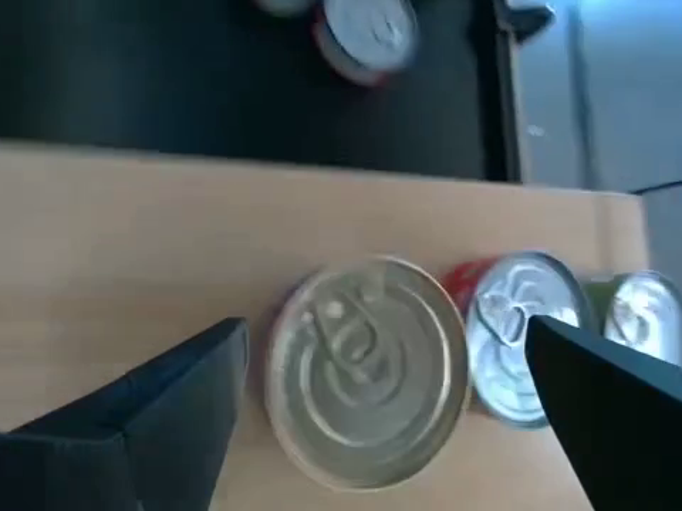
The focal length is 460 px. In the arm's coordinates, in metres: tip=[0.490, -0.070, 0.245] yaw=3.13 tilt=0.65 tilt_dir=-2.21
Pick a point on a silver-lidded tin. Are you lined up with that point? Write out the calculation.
Silver-lidded tin: at (370, 361)
Where the gripper would land if lowered vertically: (305, 330)
Offset right in the image ~ 0.027 m
Offset up in the image ~ -0.011 m
Image right, in the arm's axes = (cos(yaw), sin(yaw)) = (cos(3.13), sin(3.13)) = (-1.000, 0.012)
Image up, in the arm's axes = (-sin(yaw), cos(yaw)) = (-0.012, -1.000)
Move = offset right * image right + offset up * image up = 0.027 * (-1.000, 0.012) + (-0.011) * (-0.012, -1.000) = (-0.027, 0.011) m
New position = tip + move = (0.490, -0.070) + (-0.027, 0.011) = (0.463, -0.059) m
Distance to move = sqrt((-0.027)**2 + 0.011**2) = 0.029 m
Lined up (within 0.02 m)? 0.029 >= 0.02, so no
